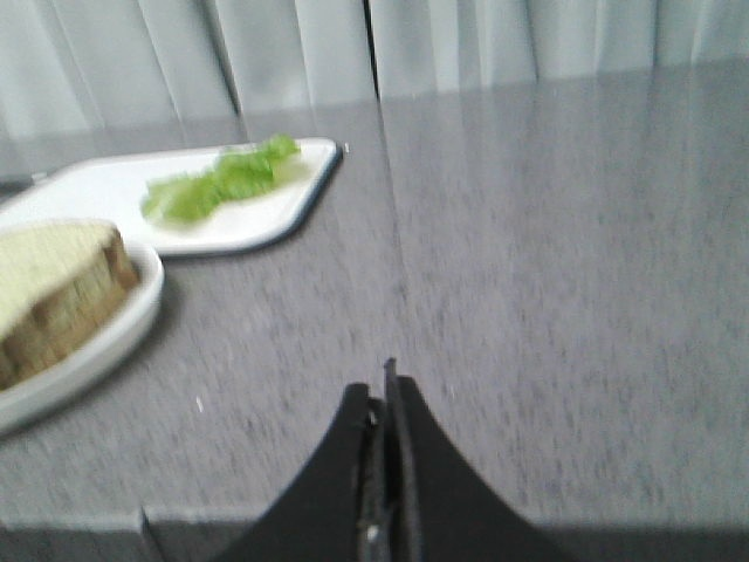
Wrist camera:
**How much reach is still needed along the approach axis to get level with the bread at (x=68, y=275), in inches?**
Looks like 7.4 inches.

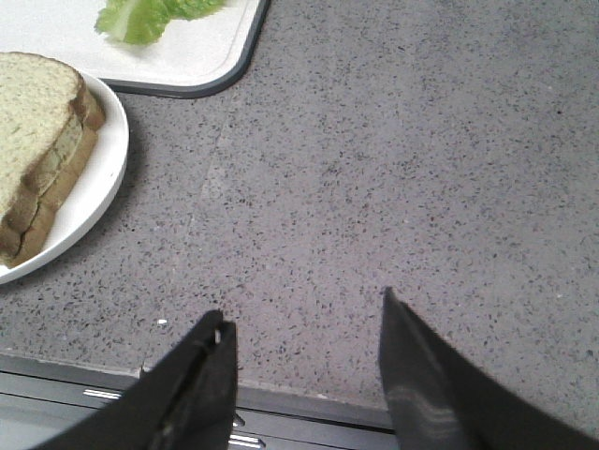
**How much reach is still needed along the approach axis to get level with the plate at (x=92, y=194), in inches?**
Looks like 7.2 inches.

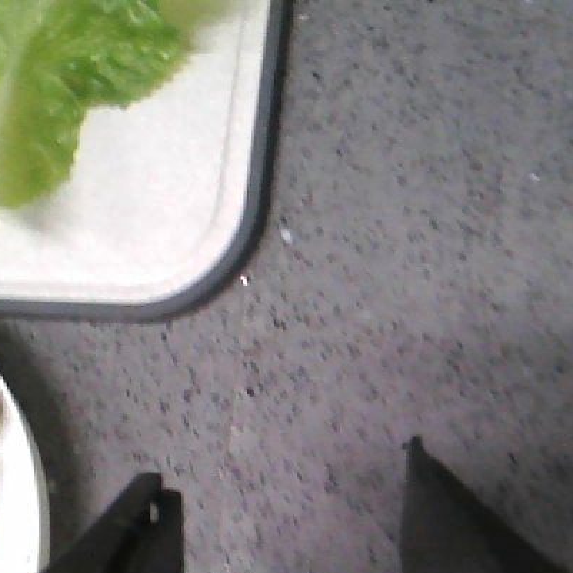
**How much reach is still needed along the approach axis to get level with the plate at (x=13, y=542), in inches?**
Looks like 3.7 inches.

